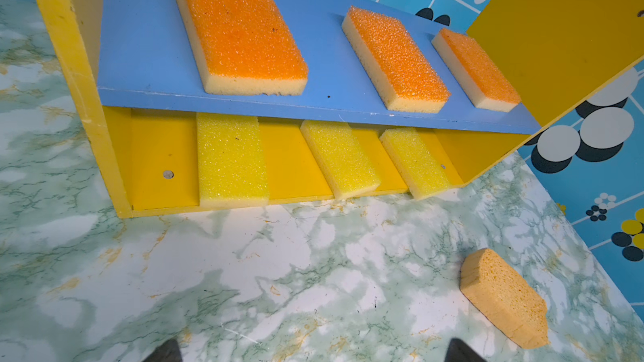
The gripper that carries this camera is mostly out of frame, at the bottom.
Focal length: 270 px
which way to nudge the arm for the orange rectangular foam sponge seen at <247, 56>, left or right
I'd say left.

